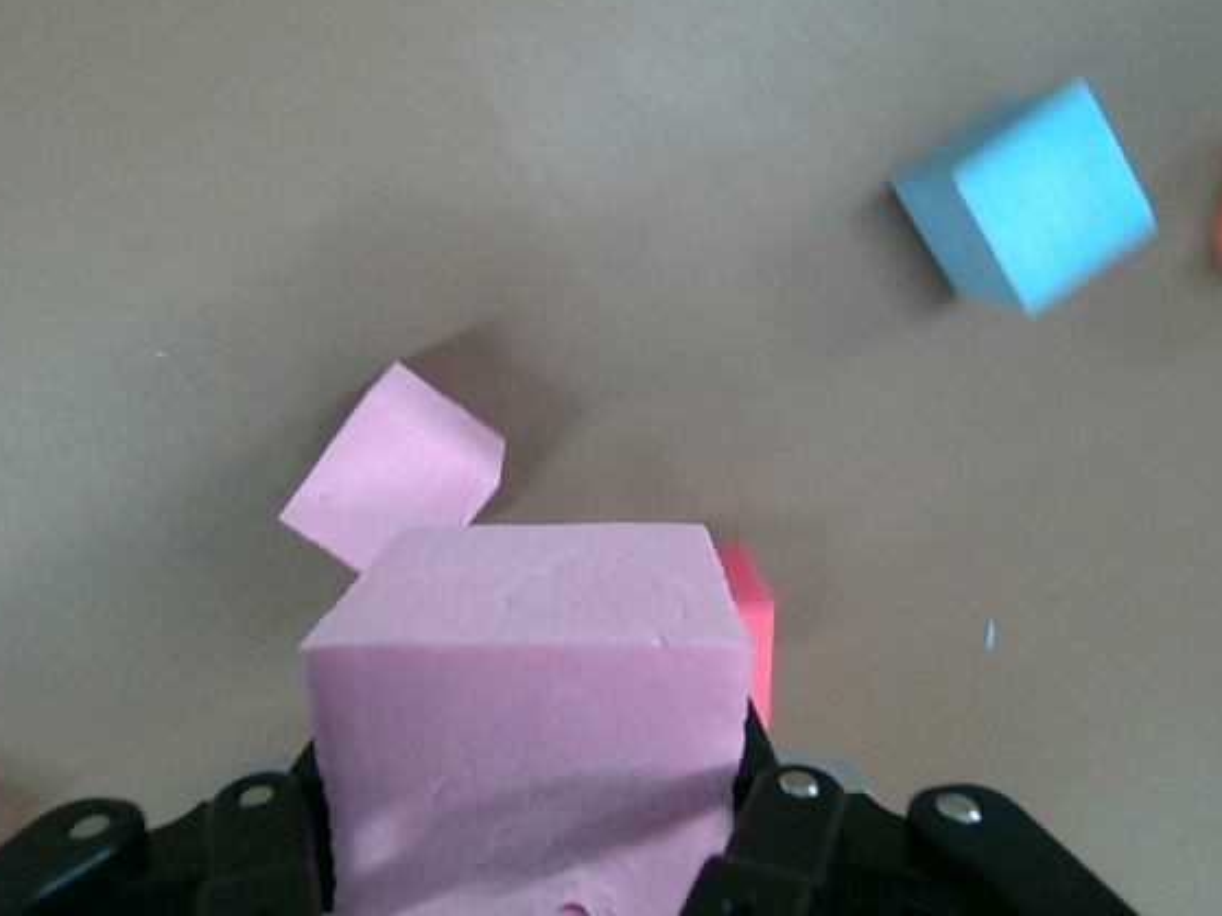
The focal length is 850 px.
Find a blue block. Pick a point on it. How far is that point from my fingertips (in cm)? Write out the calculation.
Where the fingertips would meet: at (548, 703), depth ≈ 16.4 cm
Blue block: at (1028, 204), depth ≈ 31.2 cm
Ahead = object depth - fingertip depth = 31.2 - 16.4 = 14.8 cm
Right of the fingertips ≈ 16.8 cm
Down from the fingertips ≈ -13.0 cm
Straight-line distance = √(ahead² + right² + down²) = √(14.8² + 16.8² + (-13.0)²) = 25.9 cm
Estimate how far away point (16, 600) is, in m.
0.384
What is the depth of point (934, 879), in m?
0.100
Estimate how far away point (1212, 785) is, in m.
0.451
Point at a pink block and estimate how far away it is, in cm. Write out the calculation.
Location: (527, 691)
Edge pixels: (313, 720), (742, 720)
Apparent size = 742 - 313 = 429 px
True size ≈ 6.0 cm
Depth = focal length · true size / apparent size = 850 · 6.0 / 429 = 11.9 cm
